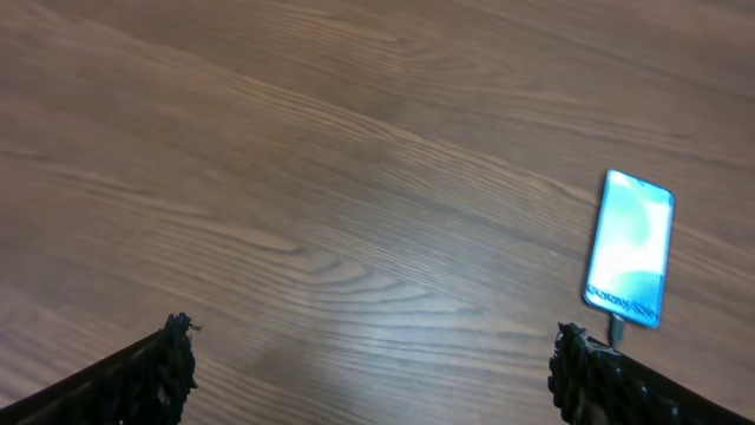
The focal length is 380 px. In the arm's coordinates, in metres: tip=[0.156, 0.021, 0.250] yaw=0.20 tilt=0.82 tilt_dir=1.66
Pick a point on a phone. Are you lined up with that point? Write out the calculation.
Phone: at (625, 283)
Going straight down, the gripper lands at: (341, 353)
Error right in the picture: about 0.280 m
Error up in the picture: about 0.066 m
Picture right, in the arm's axes = (cos(yaw), sin(yaw)) = (cos(0.20), sin(0.20)) = (0.980, 0.199)
Picture up, in the arm's axes = (-sin(yaw), cos(yaw)) = (-0.199, 0.980)
Move = error right * picture right + error up * picture up = 0.280 * (0.980, 0.199) + 0.066 * (-0.199, 0.980) = (0.261, 0.120) m
New position = tip + move = (0.156, 0.021) + (0.261, 0.120) = (0.417, 0.141) m
Length of the move = sqrt(0.261^2 + 0.120^2) = 0.287 m
Lined up (within 0.02 m)? 0.287 >= 0.02, so no
